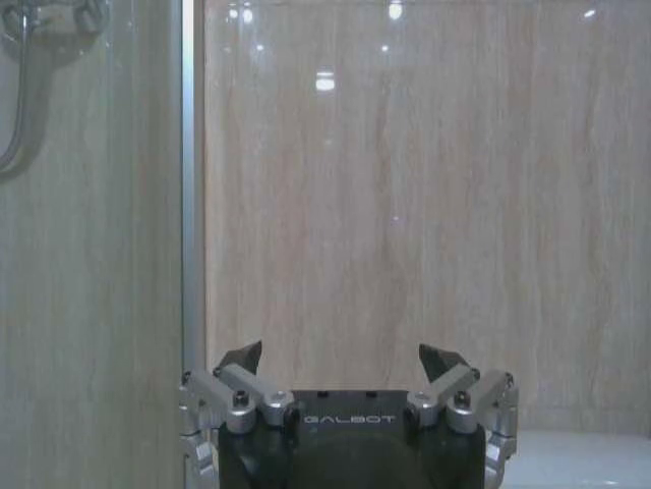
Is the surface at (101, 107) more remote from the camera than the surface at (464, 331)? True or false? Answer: false
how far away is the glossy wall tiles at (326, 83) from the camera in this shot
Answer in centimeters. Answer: 64 cm
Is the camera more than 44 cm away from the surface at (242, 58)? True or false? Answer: true
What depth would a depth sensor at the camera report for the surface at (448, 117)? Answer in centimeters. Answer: 64 cm
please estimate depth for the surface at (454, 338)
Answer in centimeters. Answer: 62 cm
